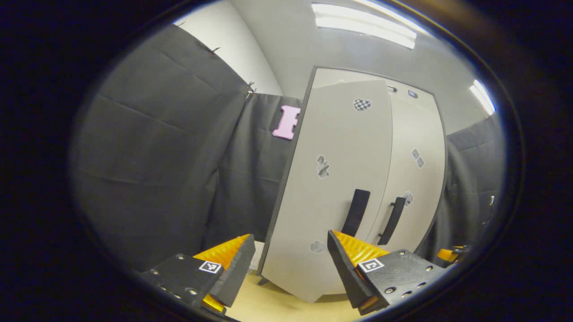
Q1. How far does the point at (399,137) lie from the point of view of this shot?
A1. Looks like 33.7 centimeters.

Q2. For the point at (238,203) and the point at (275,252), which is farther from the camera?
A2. I'd go with the point at (238,203).

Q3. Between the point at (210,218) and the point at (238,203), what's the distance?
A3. About 31.0 centimeters, straight-line.

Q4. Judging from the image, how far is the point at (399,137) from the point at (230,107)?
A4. The distance is about 122.6 centimeters.

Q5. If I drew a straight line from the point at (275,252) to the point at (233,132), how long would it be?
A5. That's roughly 108.1 centimeters.

